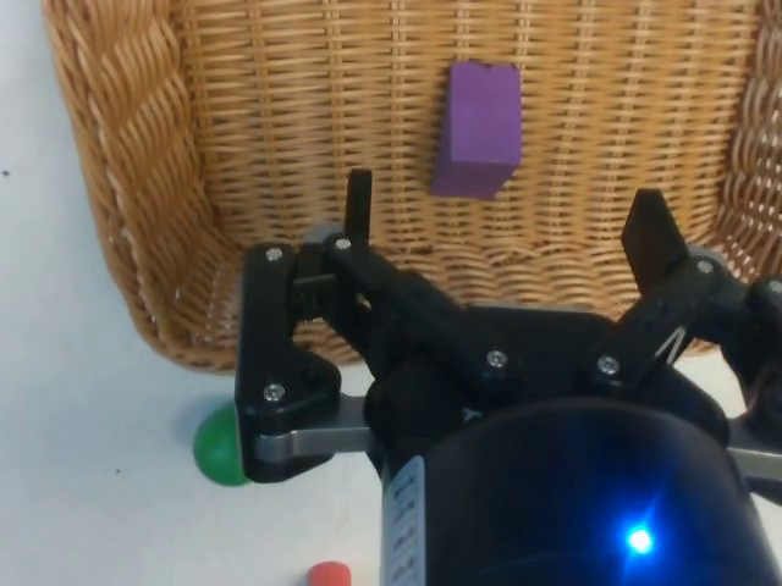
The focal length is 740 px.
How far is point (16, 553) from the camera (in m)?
0.46
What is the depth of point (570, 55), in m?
0.31
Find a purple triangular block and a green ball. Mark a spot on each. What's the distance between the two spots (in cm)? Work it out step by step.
Purple triangular block: at (479, 130), depth ≈ 29.8 cm
Green ball: at (216, 448), depth ≈ 37.9 cm
Offset across the image ≈ 18.9 cm
Depth offset = 37.9 - 29.8 = 8.1 cm
Total distance = √(offset across the image² + depth offset²) = √(18.9² + 8.1²) = 20.6 cm
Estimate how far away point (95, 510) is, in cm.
44.2
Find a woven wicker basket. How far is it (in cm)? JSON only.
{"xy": [128, 160], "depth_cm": 26.6}
